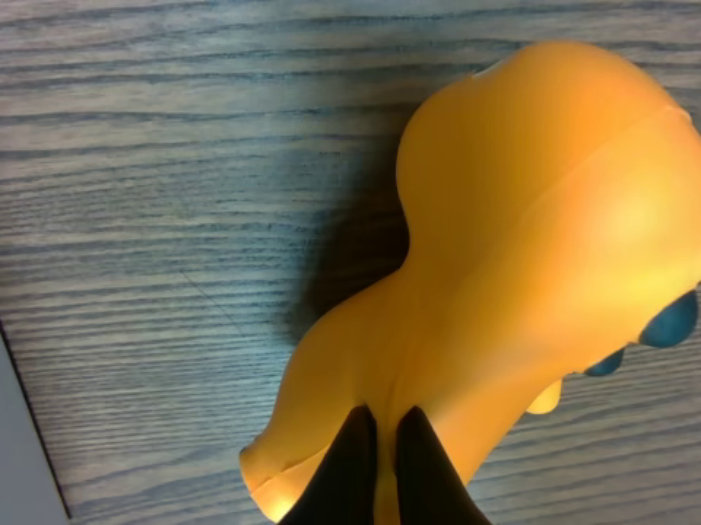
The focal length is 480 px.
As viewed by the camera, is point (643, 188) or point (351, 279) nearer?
point (643, 188)

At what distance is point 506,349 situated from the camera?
0.279 ft

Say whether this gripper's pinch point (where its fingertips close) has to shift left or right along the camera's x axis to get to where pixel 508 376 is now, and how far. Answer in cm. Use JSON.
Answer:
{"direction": "right", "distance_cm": 2.4}

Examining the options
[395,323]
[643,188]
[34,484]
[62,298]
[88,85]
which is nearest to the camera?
[643,188]

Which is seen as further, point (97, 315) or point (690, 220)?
point (97, 315)

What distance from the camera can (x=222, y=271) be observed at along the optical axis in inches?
6.04

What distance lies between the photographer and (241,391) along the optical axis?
0.17m

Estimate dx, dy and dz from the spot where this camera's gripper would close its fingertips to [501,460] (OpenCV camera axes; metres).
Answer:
(0.056, 0.046, 0.094)

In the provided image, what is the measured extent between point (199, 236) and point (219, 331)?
0.115 ft

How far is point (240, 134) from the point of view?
13.4 centimetres

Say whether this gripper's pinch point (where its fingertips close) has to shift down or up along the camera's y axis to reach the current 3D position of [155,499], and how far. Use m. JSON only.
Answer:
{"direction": "down", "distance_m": 0.064}

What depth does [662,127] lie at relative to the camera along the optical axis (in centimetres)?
7.4

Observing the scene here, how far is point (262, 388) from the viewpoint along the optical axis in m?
0.17

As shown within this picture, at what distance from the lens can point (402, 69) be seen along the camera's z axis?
0.13 meters

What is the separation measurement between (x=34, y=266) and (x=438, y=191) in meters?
0.13

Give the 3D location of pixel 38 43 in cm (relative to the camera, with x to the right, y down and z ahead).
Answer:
(-8.0, -5.6, 12.6)

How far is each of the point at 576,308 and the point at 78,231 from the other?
14.1cm

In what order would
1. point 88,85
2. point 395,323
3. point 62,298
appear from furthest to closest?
point 62,298 → point 88,85 → point 395,323

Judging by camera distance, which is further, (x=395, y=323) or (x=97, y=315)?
(x=97, y=315)

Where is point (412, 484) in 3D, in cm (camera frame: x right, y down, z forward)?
(0.8, 3.0, 6.4)

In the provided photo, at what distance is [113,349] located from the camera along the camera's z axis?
0.17 meters

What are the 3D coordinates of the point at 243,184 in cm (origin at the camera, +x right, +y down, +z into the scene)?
(-3.1, -2.3, 14.1)

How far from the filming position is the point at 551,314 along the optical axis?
82 mm

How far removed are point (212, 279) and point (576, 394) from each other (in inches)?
5.44

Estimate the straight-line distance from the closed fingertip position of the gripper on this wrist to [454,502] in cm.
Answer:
3.8

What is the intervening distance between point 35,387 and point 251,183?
0.371ft

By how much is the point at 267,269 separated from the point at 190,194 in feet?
0.10
